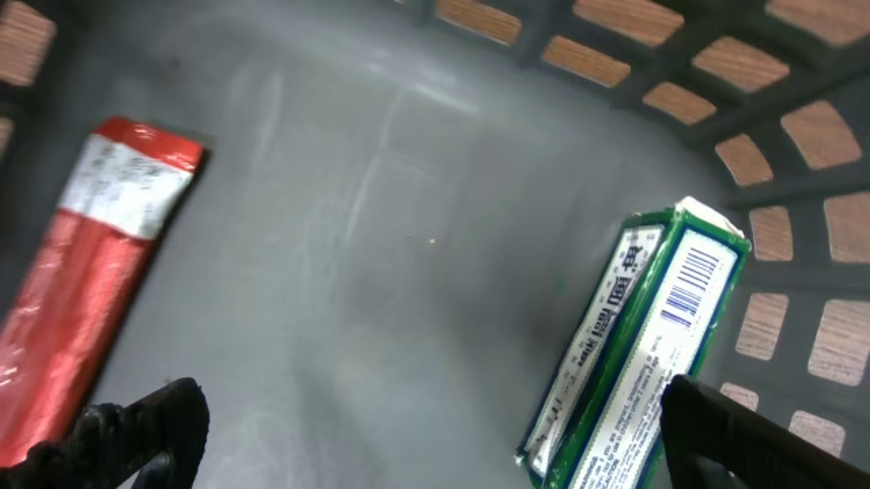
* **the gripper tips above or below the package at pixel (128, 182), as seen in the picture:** below
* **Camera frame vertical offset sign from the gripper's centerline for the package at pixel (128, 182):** up
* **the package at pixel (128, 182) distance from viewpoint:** 13.7 cm
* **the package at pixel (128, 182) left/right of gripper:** left
